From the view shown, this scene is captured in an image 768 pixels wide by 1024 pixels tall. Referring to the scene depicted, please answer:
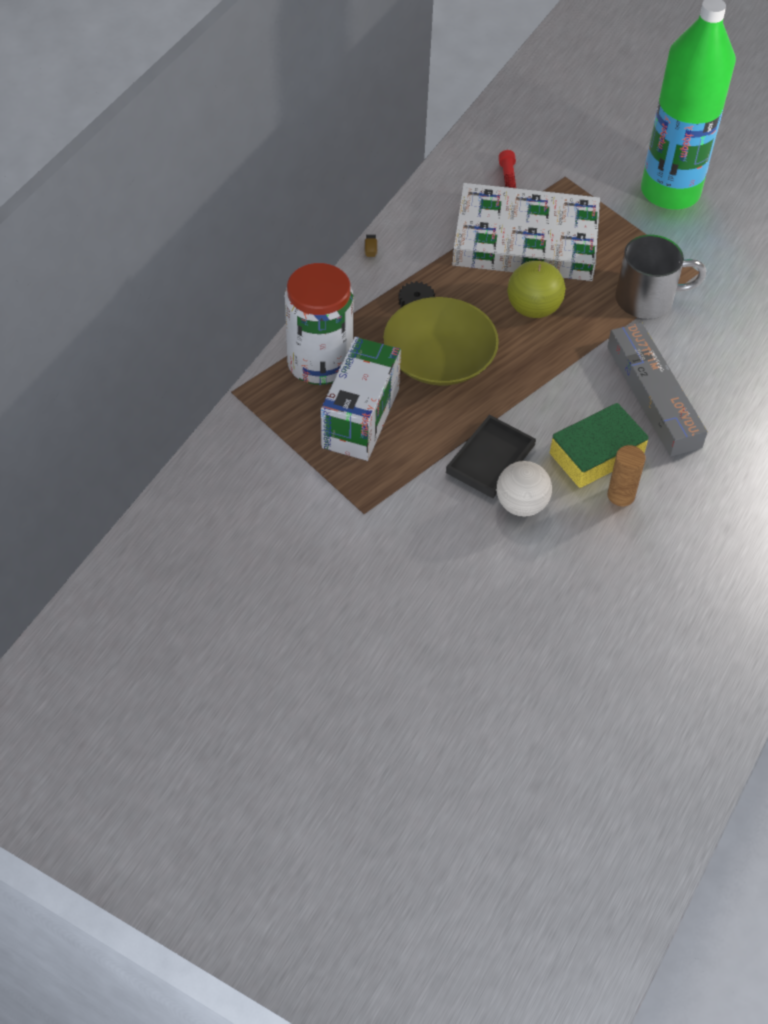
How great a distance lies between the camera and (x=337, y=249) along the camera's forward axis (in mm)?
2921

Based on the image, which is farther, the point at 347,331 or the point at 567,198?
the point at 567,198

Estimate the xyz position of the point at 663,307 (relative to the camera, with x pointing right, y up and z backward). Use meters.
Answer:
(0.376, 0.275, -2.009)

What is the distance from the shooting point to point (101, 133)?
2019mm

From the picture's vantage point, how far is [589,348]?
1.986 m

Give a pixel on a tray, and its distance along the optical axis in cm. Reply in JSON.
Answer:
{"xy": [489, 455], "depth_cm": 187.3}

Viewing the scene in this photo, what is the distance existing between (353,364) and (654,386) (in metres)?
0.387

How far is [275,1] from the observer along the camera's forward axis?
2.284 meters

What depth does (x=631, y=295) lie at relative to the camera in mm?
1997

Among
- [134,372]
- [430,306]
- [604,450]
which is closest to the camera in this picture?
[604,450]

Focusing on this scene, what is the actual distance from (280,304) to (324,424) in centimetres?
100.2

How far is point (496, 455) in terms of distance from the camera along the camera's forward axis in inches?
73.75

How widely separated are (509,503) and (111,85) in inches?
84.89

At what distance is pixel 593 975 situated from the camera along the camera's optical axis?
149.7cm

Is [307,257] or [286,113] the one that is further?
[307,257]

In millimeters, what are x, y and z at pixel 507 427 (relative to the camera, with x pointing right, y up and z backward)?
(156, 107, -1889)

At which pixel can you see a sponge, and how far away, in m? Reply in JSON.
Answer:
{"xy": [595, 443], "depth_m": 1.846}

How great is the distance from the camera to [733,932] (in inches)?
93.00

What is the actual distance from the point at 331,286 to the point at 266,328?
3.138ft
